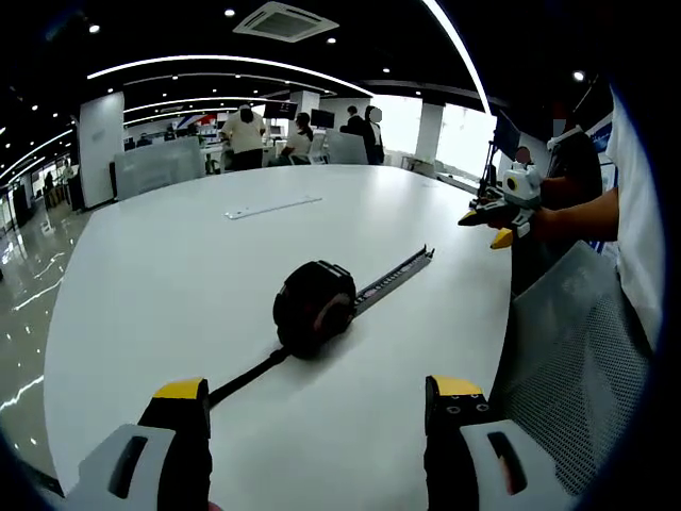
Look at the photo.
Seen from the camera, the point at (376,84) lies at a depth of 481.8 cm.
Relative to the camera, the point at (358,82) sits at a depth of 486.2 cm.
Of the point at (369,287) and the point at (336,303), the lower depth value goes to the point at (336,303).
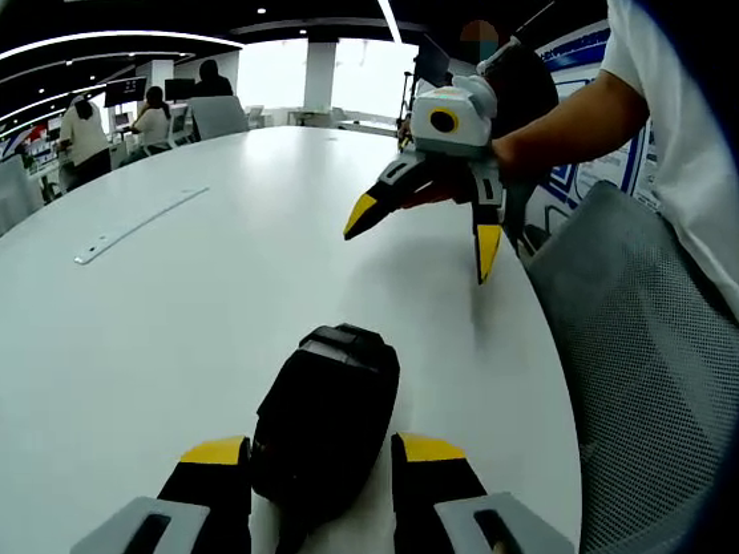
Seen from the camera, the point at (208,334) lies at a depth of 19.2 cm.
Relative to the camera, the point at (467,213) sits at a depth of 55.1 cm.
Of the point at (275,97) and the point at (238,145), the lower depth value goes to the point at (238,145).
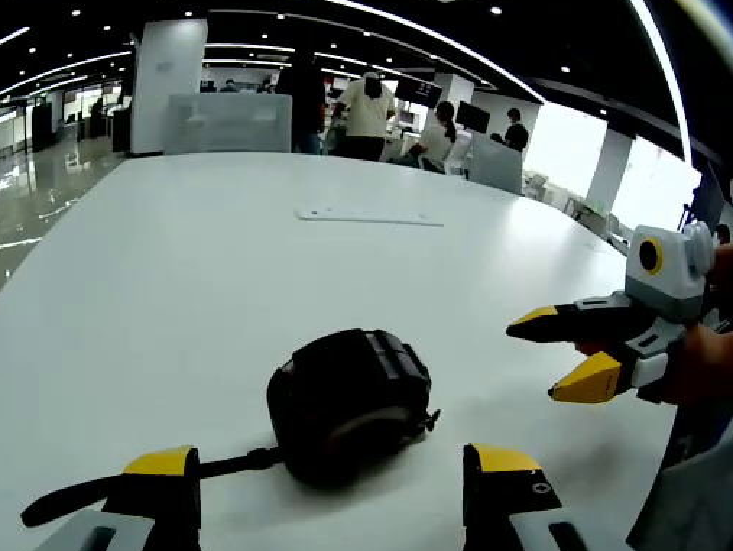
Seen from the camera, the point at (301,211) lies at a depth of 50.3 cm.
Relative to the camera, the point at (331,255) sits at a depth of 39.6 cm.
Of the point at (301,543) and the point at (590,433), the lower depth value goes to the point at (301,543).
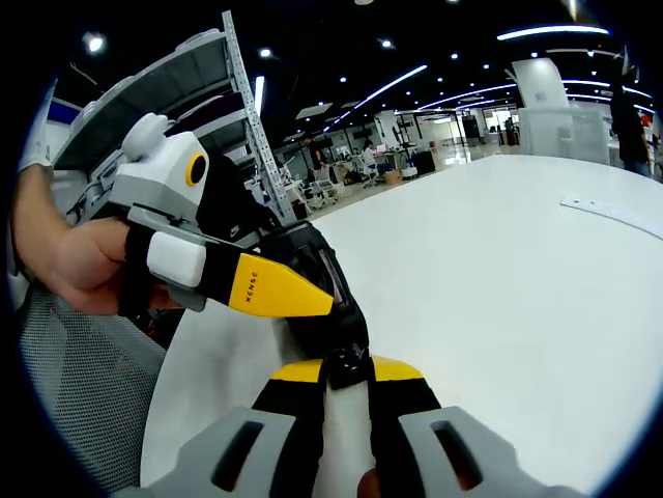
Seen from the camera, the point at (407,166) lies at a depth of 437.0 cm.
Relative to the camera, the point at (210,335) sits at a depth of 21.0 cm.
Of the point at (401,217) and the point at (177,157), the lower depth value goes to the point at (177,157).
